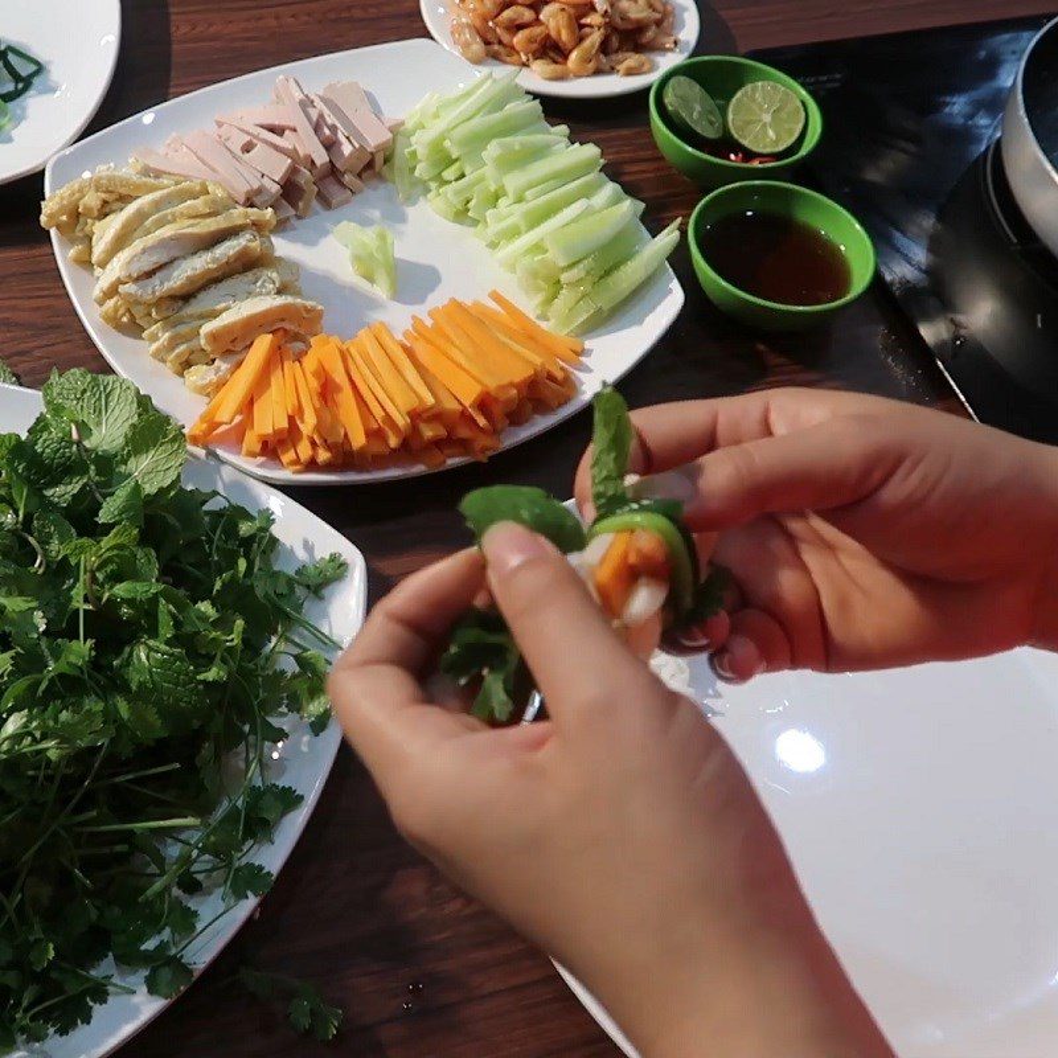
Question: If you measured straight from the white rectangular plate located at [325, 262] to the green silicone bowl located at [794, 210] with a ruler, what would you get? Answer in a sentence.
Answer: Taking depth into account, the white rectangular plate located at [325, 262] and the green silicone bowl located at [794, 210] are 23.3 cm apart.

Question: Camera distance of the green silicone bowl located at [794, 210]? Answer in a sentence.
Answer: The camera is separated from the green silicone bowl located at [794, 210] by 73.1 cm.

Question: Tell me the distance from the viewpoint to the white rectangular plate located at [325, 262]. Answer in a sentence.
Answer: From the viewpoint of this photo, the white rectangular plate located at [325, 262] is 72.4 cm away.

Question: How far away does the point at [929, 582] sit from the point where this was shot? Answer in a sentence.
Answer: As far as I can tell, the point at [929, 582] is 57.1 cm from the camera.

